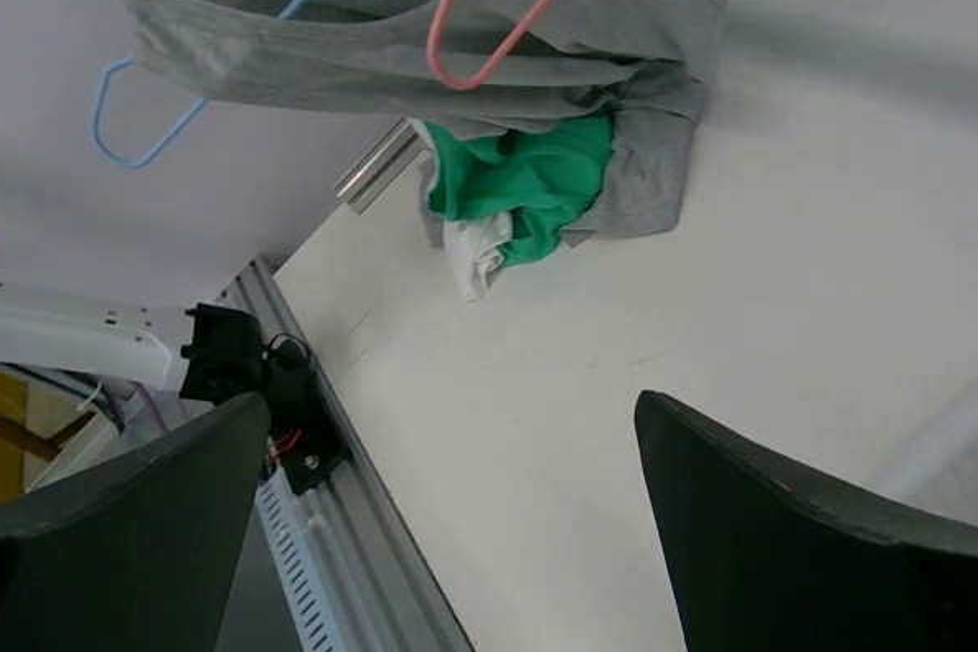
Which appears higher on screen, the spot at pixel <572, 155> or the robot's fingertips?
The spot at pixel <572, 155>

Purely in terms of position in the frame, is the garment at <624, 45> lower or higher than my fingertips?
Higher

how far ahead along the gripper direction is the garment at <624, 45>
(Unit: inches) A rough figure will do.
Around 15 inches

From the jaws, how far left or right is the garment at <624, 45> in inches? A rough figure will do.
5 inches to the right

